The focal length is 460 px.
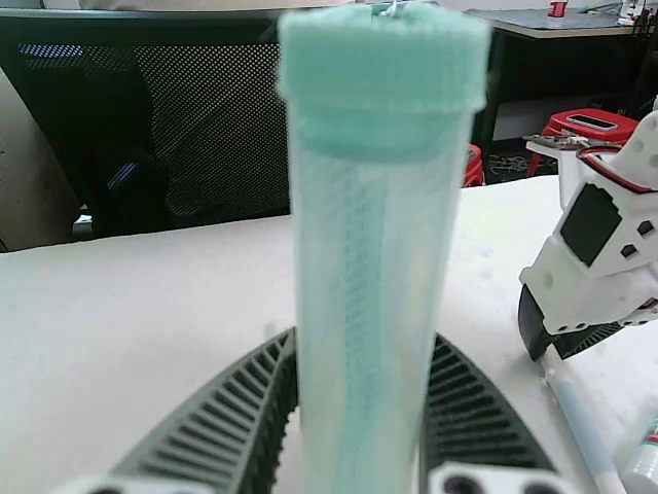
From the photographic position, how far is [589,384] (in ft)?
1.003

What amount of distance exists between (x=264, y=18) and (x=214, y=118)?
143 mm

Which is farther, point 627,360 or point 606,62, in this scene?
point 606,62

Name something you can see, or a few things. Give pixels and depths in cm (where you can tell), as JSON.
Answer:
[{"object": "pen", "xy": [581, 422], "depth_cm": 27.3}, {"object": "pouch", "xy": [375, 206]}]

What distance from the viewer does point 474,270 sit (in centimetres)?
41.8

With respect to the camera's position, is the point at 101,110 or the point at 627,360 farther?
the point at 101,110

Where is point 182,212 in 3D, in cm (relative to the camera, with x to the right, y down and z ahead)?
(-21.5, -5.6, 67.5)

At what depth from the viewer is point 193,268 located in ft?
1.302

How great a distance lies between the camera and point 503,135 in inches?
90.88

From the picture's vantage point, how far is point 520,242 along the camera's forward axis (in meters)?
0.454

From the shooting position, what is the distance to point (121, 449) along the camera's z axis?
257 mm

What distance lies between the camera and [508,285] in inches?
15.61

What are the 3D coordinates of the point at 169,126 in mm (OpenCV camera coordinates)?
(-194, -150, 559)

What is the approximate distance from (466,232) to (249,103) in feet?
0.957

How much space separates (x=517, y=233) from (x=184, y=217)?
0.458m

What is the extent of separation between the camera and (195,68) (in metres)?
0.494

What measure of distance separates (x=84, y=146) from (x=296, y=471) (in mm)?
503

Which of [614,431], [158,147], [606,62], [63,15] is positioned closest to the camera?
[614,431]
